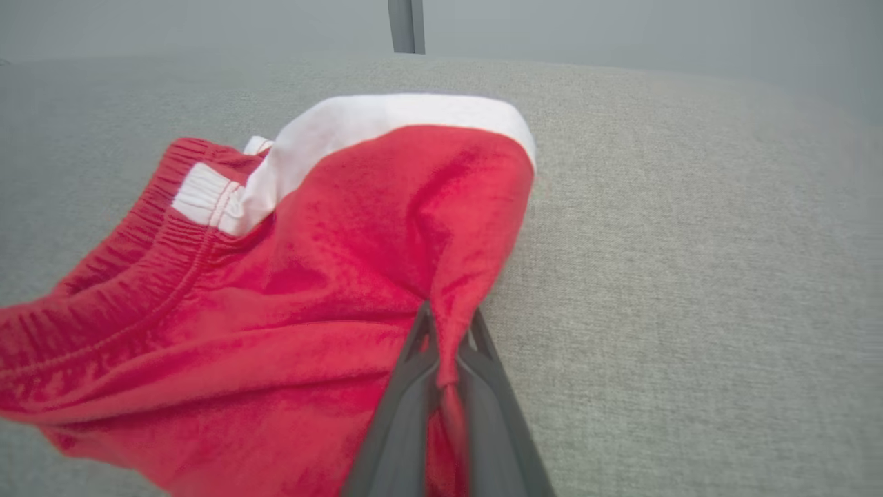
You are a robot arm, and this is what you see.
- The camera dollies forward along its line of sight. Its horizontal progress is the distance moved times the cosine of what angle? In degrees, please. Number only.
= 49
